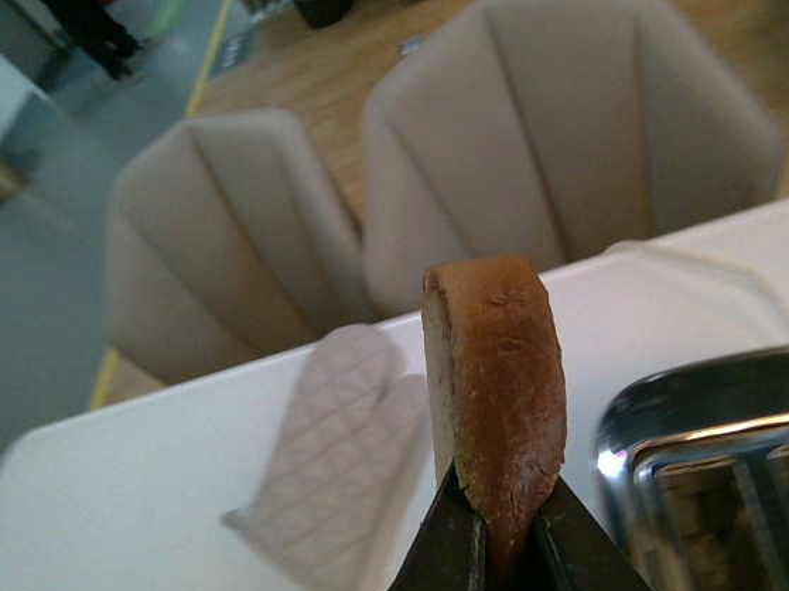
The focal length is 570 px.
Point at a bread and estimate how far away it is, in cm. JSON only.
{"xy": [491, 347], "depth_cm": 8.6}
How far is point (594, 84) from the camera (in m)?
0.65
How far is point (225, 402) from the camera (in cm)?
69.2
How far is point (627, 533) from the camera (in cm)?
27.0
